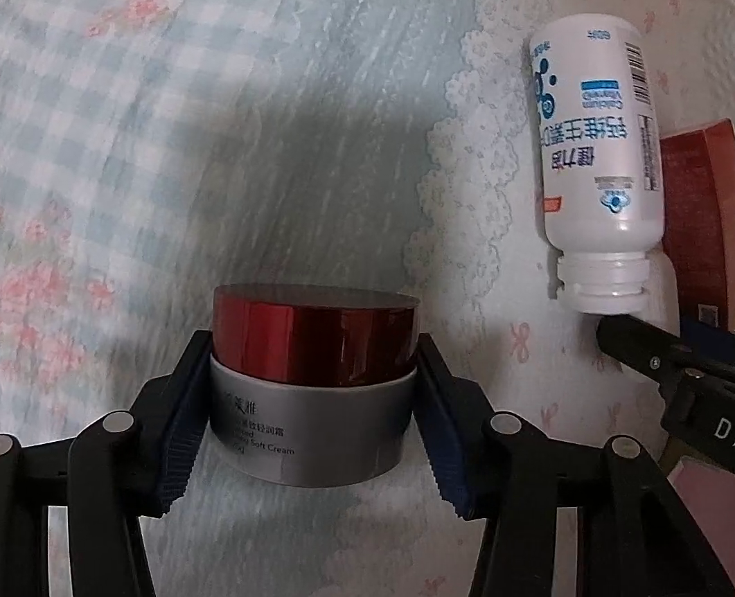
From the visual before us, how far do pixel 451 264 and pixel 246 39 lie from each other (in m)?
0.09

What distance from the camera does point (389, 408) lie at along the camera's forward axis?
92 mm

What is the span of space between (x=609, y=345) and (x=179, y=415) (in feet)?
0.45

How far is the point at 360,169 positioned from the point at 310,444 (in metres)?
0.07

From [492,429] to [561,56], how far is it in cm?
10.4

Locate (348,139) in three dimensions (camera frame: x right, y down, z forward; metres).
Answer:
(-0.005, -0.044, 0.112)

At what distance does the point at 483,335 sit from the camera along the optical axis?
131 millimetres

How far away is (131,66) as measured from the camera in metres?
0.09

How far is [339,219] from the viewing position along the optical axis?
114mm

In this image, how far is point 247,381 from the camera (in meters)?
0.08

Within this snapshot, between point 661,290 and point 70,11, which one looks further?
point 661,290

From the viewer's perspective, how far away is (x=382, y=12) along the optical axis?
0.364ft

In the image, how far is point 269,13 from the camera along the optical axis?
101 millimetres

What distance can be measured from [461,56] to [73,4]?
126 millimetres

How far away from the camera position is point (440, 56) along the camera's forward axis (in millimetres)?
118

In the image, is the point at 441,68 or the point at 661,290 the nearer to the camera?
the point at 441,68

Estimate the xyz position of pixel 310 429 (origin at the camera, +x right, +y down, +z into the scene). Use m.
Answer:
(-0.011, 0.027, 0.083)

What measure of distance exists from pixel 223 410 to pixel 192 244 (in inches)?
1.70

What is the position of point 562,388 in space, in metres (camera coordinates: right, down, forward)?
(0.072, 0.035, 0.143)

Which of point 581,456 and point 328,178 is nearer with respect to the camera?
point 581,456

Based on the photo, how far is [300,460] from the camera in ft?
0.28
